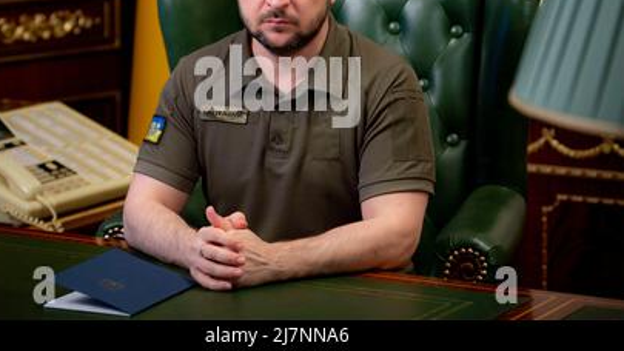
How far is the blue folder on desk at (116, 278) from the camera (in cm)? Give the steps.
Edge pixels: (56, 274), (192, 286)
Physical size: about 20.2 cm
Size in the image = sqrt((192 - 56)^2 + (286 - 274)^2) = 137 px
Focal length: about 2650 px
Distance from the camera = focal length * physical size / size in the image = 2650 * 20.2 / 137 = 390.7 cm
